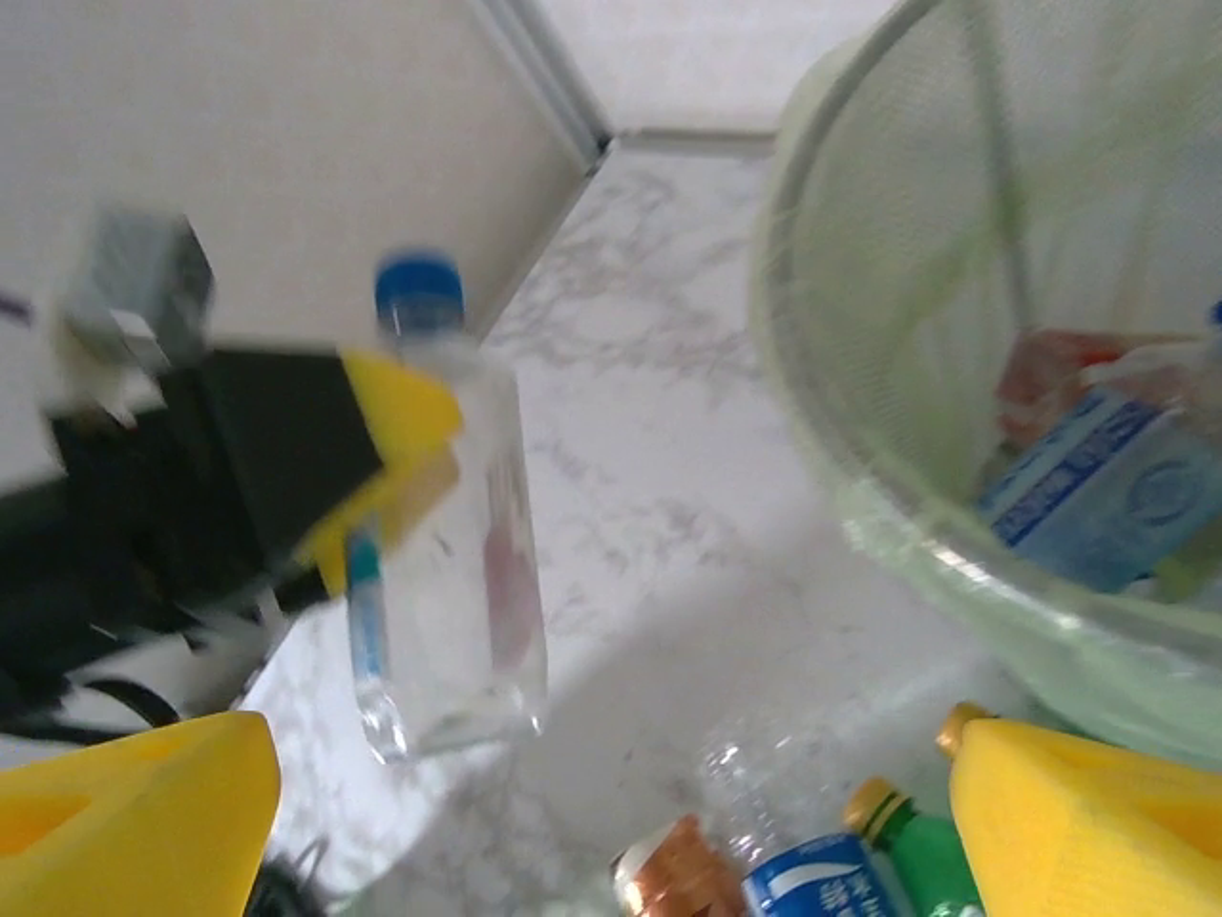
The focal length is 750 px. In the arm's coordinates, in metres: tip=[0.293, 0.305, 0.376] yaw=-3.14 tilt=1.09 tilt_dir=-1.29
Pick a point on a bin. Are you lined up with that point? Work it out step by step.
Bin: at (818, 449)
Spot straight below the gripper: (968, 914)
Gap right in the image ≈ 0.018 m (measured parallel to the ground, though from here the point appears left of the landing spot)
Gap up in the image ≈ 0.089 m
Image right, in the arm's axes = (cos(yaw), sin(yaw)) = (cos(-3.14), sin(-3.14)) = (-1.000, -0.002)
Image up, in the arm's axes = (-sin(yaw), cos(yaw)) = (0.002, -1.000)
Move = gap right × image right + gap up × image up = 0.018 × (-1.000, -0.002) + 0.089 × (0.002, -1.000) = (-0.018, -0.089) m
Target = tip + move = (0.293, 0.305) + (-0.018, -0.089) = (0.275, 0.216) m
Distance to move = √((-0.018)² + (-0.089)²) = 0.091 m
Lined up (within 0.02 m)? 0.091 ≥ 0.02, so no
